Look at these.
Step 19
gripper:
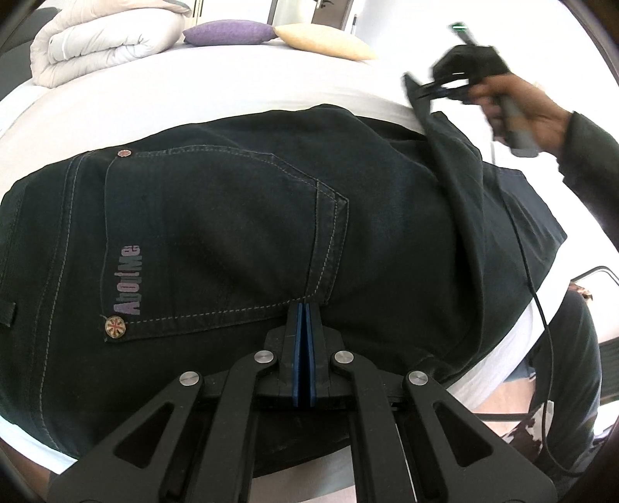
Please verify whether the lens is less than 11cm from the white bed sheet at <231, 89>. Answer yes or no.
no

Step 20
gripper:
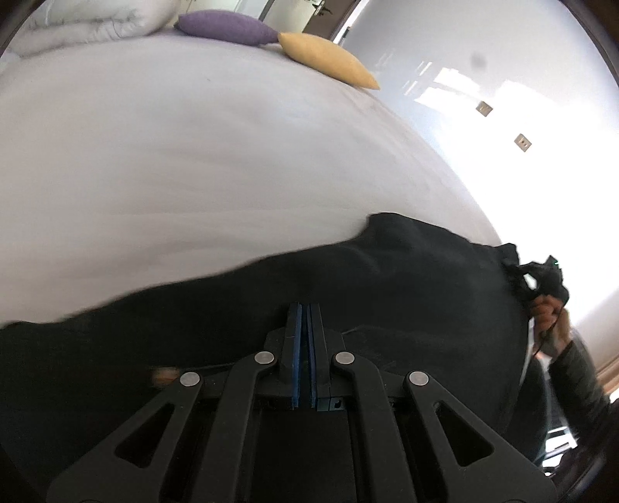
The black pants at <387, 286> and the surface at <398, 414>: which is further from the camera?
black pants at <387, 286>

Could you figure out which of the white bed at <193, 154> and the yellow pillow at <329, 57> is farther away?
yellow pillow

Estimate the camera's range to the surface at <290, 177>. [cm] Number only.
20.7

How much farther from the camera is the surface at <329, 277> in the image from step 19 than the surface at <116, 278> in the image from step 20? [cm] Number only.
3.8

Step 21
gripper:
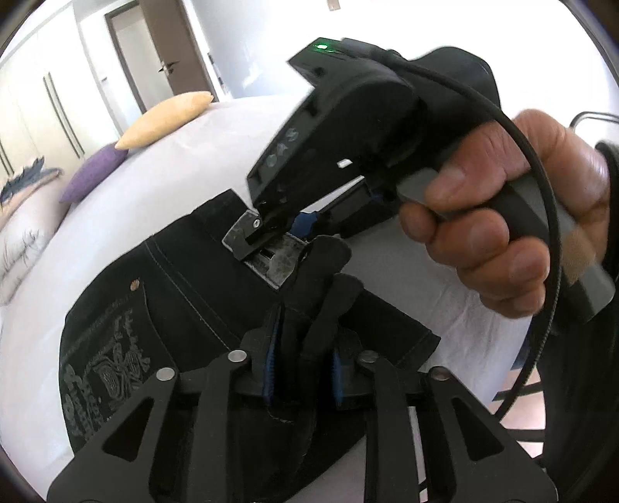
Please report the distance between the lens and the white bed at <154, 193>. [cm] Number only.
38.9

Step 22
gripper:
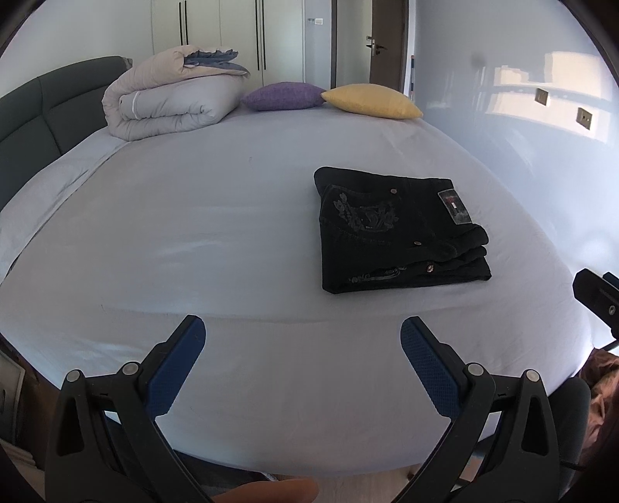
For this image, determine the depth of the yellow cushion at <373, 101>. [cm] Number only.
83.7

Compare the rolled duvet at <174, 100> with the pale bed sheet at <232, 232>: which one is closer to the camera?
pale bed sheet

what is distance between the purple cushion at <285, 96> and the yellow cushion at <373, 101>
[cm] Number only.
39.2

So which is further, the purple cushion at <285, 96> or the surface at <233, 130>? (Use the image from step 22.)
purple cushion at <285, 96>

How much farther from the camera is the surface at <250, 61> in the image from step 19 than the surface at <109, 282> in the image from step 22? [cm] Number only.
16.3

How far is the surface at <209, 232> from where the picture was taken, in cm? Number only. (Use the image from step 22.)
34.2

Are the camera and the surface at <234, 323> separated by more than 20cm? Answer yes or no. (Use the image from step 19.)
no

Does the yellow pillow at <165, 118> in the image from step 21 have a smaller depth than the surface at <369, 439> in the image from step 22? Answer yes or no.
no

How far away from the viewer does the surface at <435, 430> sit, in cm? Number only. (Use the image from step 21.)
4.5

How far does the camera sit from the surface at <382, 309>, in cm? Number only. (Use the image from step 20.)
15.1

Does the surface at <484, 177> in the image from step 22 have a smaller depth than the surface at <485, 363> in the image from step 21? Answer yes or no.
no

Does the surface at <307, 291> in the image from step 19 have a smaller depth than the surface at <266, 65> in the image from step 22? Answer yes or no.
yes

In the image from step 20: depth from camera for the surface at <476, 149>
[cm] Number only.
111.3

